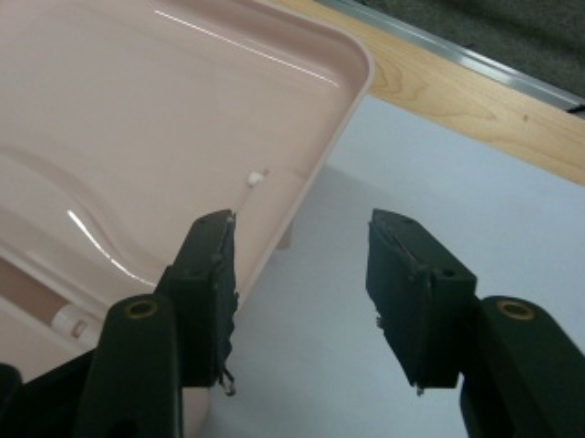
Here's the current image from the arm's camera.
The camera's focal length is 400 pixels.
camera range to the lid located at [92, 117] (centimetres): 18.2
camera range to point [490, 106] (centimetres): 31.4
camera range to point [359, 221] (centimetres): 26.0
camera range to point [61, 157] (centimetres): 17.5
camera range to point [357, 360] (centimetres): 23.3
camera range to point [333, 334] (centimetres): 23.8
